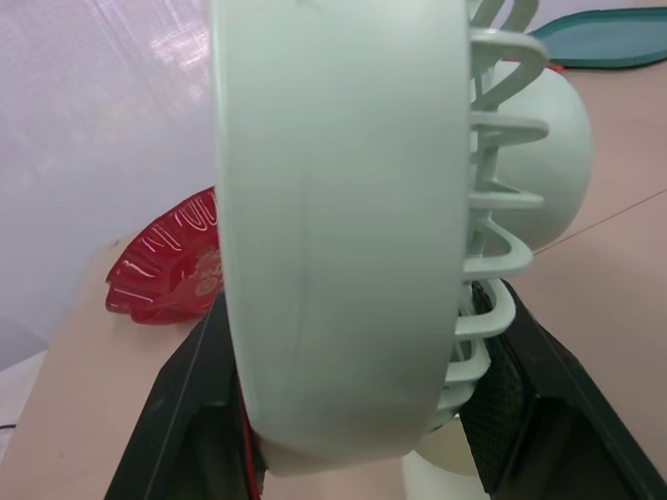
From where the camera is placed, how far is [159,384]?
0.065m

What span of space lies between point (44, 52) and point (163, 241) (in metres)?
0.370

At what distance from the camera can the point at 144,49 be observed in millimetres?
619

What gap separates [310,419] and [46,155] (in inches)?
30.32

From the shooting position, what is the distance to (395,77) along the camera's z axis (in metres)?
0.056

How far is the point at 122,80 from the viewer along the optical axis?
0.631 m

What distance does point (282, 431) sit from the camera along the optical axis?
6.2 centimetres

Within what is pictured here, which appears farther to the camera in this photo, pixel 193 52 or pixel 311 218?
pixel 193 52

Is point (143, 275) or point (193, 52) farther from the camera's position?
point (193, 52)

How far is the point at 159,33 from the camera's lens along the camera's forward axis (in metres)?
0.615

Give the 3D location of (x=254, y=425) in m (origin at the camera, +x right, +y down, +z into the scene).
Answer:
(-0.012, 0.027, 0.062)

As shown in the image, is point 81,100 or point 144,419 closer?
point 144,419

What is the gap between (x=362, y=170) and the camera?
0.056m

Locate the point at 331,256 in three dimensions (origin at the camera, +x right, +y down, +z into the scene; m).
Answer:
(0.000, 0.001, 0.058)

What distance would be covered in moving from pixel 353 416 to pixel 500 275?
31mm

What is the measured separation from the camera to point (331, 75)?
0.179 feet

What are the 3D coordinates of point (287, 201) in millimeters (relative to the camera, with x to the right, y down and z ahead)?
(-6, -6, 56)

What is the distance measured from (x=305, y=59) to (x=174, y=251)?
1.532 feet

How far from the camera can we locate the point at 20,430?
342 millimetres

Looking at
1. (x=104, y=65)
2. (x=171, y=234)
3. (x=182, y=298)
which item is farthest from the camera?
(x=104, y=65)

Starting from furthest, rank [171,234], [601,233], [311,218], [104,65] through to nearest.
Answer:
[104,65] → [171,234] → [601,233] → [311,218]

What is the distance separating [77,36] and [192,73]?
16.1 cm

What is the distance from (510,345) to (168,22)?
707 millimetres
